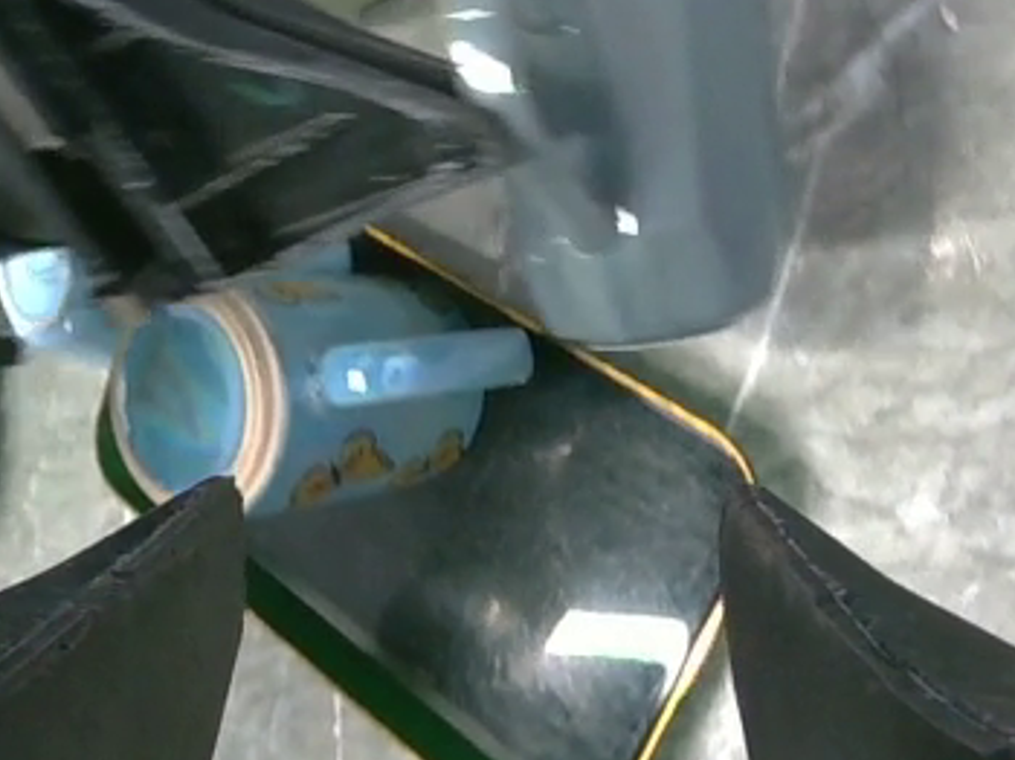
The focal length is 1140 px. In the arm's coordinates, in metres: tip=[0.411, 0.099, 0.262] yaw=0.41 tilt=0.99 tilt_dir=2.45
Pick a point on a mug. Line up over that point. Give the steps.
Mug: at (320, 387)
Where the gripper would land: (962, 405)
Error right in the image ≈ -0.169 m
Error up in the image ≈ 0.005 m
Image right, in the arm's axes = (cos(yaw), sin(yaw)) = (cos(0.41), sin(0.41)) = (0.917, 0.399)
Image up, in the arm's axes = (-sin(yaw), cos(yaw)) = (-0.399, 0.917)
Move = error right × image right + error up × image up = -0.169 × (0.917, 0.399) + 0.005 × (-0.399, 0.917) = (-0.157, -0.063) m
New position = tip + move = (0.411, 0.099) + (-0.157, -0.063) = (0.254, 0.036) m
Distance to move = √((-0.157)² + (-0.063)²) = 0.169 m
Lined up before the move (within 0.02 m)? 0.169 ≥ 0.02, so no
